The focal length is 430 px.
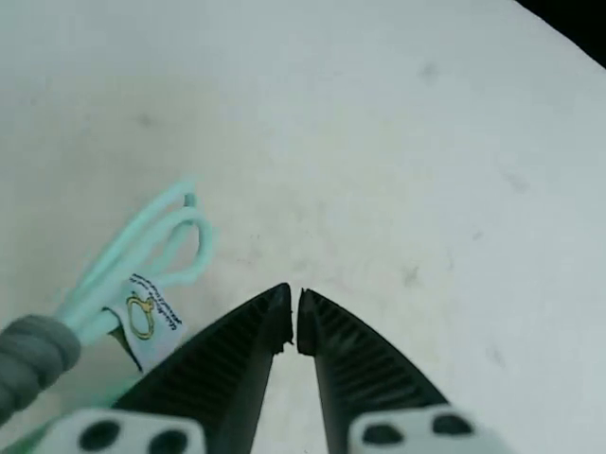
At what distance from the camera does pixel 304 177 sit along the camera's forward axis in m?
0.323

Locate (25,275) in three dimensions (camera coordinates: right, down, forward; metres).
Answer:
(-0.197, 0.033, 0.293)

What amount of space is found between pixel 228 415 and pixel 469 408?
280 millimetres

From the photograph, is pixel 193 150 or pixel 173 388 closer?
pixel 173 388

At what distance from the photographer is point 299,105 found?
331 mm

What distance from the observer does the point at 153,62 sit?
1.063 ft

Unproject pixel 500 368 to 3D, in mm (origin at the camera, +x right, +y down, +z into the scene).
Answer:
(140, 105, 318)

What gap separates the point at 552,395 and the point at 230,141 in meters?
0.307

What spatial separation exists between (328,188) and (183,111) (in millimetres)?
123

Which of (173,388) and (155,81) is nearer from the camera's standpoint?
(173,388)

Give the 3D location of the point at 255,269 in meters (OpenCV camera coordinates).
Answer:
(-0.041, 0.030, 0.310)

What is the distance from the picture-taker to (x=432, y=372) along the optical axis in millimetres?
312

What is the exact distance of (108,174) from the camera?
308 millimetres

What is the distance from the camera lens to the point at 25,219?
297mm

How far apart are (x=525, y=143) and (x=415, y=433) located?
1.075 ft

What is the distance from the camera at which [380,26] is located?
34.7 cm

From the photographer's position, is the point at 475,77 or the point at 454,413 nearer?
the point at 454,413

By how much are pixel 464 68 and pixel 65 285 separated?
1.126 feet

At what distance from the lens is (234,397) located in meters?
0.086

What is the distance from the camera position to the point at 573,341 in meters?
0.326

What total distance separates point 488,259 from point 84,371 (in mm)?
297
